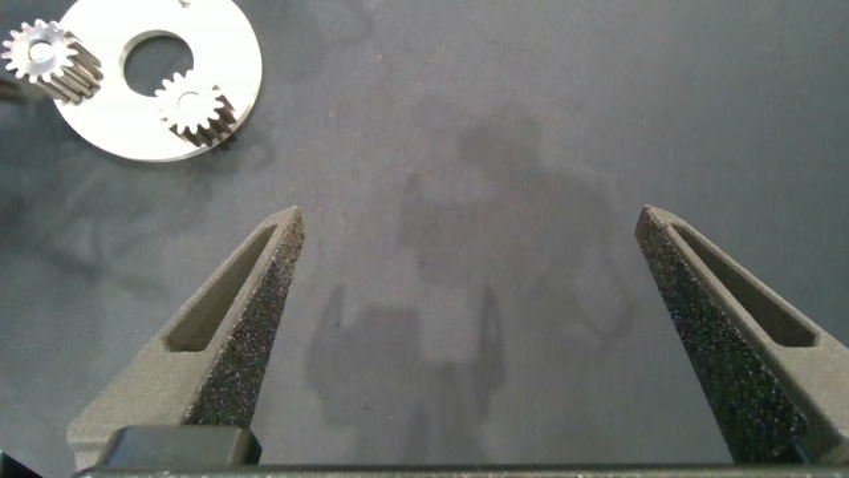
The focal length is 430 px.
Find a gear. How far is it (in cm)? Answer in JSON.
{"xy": [45, 53], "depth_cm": 26.5}
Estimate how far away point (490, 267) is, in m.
0.304
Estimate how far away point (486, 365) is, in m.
0.293
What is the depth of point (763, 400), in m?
0.076
